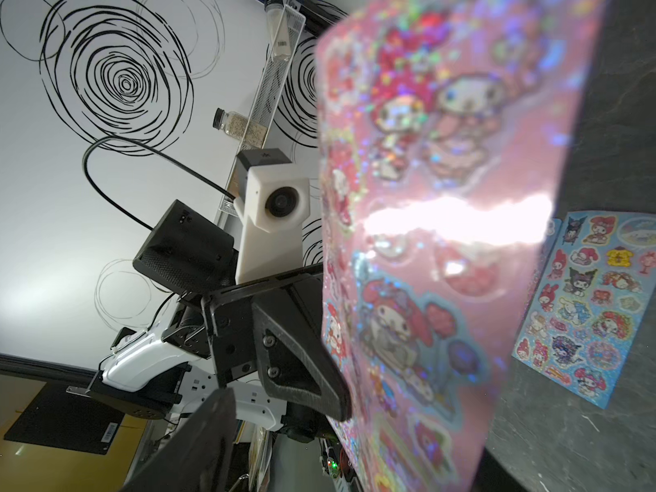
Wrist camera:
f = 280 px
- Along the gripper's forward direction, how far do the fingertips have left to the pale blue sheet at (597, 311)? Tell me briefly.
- 0.150 m from the fingertips.
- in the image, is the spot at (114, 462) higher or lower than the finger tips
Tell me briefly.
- The spot at (114, 462) is lower in the image.
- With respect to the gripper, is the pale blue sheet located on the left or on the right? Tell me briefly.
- My answer: right.
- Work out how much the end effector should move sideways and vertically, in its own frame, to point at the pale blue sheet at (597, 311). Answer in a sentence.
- Shift 0.264 m right and 0.084 m down.
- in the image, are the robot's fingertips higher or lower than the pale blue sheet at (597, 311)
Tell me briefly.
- The robot's fingertips are lower in the image.
